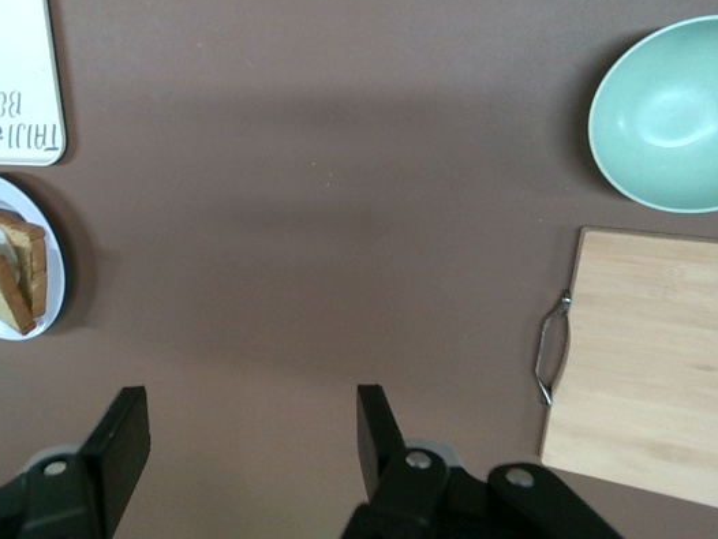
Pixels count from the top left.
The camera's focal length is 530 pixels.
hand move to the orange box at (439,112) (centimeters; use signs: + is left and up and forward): Not visible.
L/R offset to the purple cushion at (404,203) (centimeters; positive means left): Can't see any purple cushion.
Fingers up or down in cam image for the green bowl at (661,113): up
